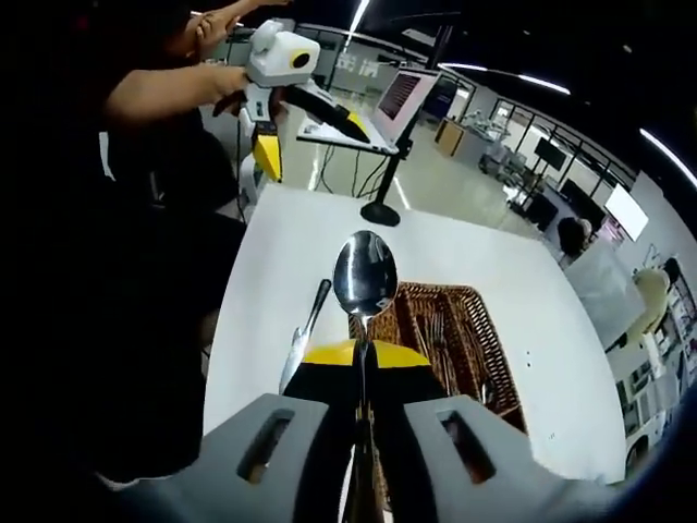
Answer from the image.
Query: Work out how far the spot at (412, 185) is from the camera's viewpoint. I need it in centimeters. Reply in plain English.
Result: The camera sees the spot at (412, 185) at a depth of 293.6 cm.
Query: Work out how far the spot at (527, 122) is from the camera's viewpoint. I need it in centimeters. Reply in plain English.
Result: The camera sees the spot at (527, 122) at a depth of 402.8 cm.
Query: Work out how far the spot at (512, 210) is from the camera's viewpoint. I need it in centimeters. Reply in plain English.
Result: The camera sees the spot at (512, 210) at a depth of 365.5 cm.
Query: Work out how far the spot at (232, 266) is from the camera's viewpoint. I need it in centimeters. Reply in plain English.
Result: The camera sees the spot at (232, 266) at a depth of 37.3 cm.
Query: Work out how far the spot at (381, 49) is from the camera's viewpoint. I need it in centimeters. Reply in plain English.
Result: The camera sees the spot at (381, 49) at a depth of 451.0 cm.
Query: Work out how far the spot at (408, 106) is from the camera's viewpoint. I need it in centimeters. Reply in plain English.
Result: The camera sees the spot at (408, 106) at a depth of 53.5 cm.
